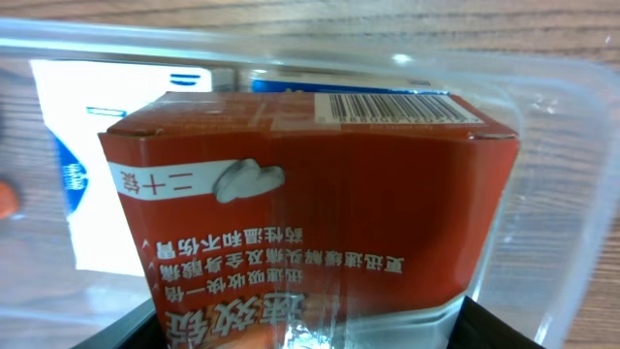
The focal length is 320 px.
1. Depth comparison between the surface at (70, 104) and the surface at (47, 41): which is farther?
the surface at (47, 41)
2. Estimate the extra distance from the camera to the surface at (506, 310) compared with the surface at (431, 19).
2.0 inches
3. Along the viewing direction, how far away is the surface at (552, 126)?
6.7 inches
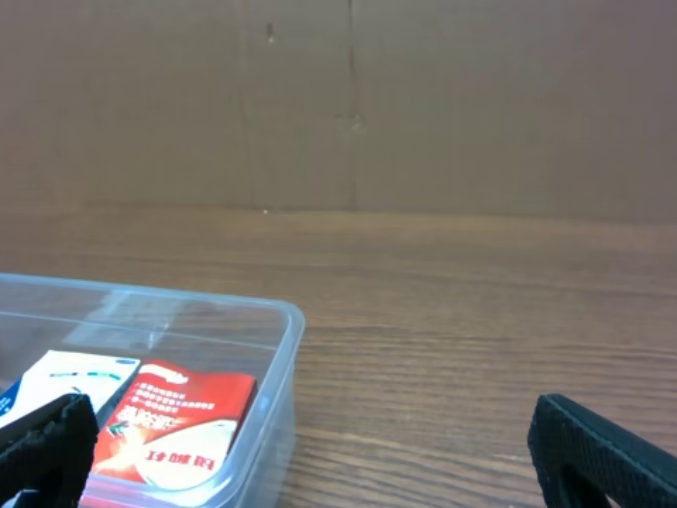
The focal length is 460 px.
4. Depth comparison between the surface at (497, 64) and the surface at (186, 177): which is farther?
the surface at (186, 177)
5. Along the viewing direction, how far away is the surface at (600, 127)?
21.3 inches
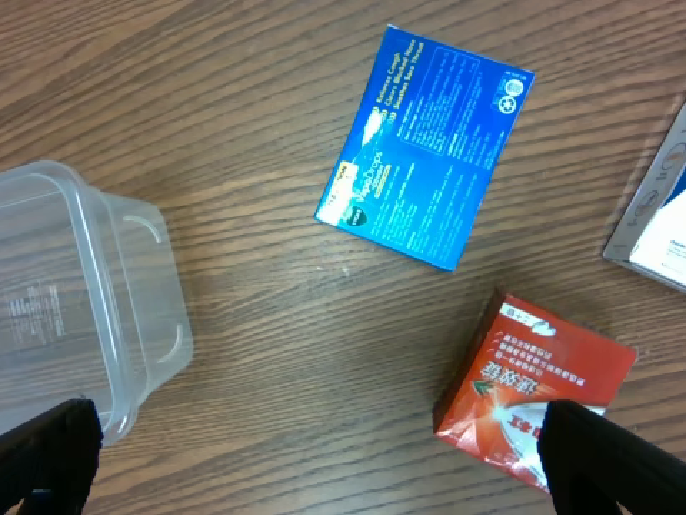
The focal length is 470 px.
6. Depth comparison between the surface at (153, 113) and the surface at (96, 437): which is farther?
the surface at (153, 113)
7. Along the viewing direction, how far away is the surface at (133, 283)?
8.1 inches
